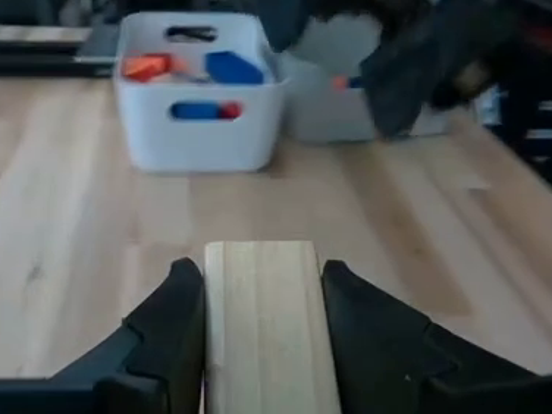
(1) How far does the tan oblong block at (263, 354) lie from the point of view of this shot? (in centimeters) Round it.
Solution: About 9cm.
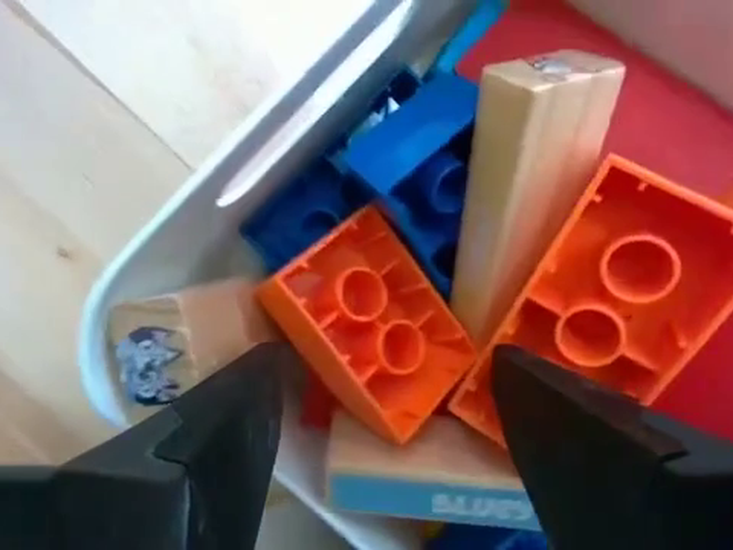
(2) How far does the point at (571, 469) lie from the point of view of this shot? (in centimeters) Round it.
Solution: About 8cm.
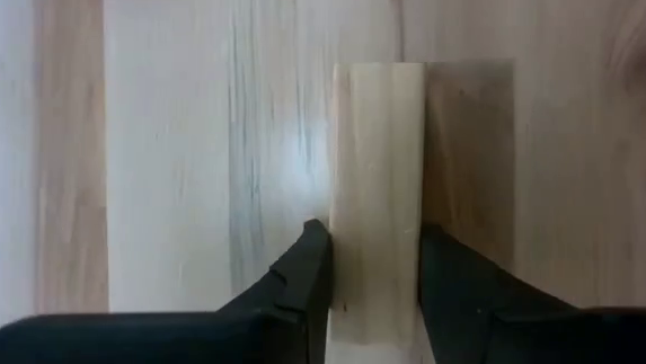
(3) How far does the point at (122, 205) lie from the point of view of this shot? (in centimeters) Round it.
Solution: About 12cm.
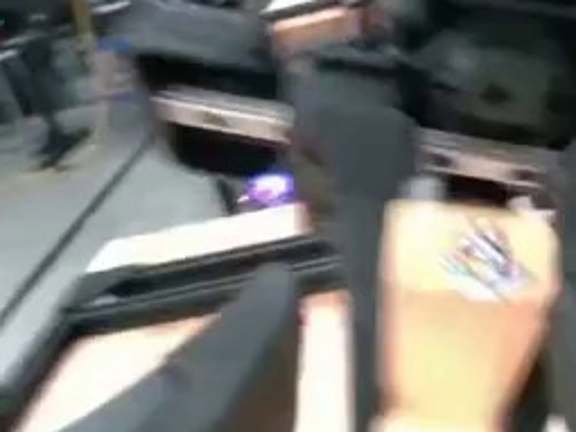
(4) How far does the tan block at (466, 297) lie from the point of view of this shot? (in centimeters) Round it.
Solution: About 12cm.
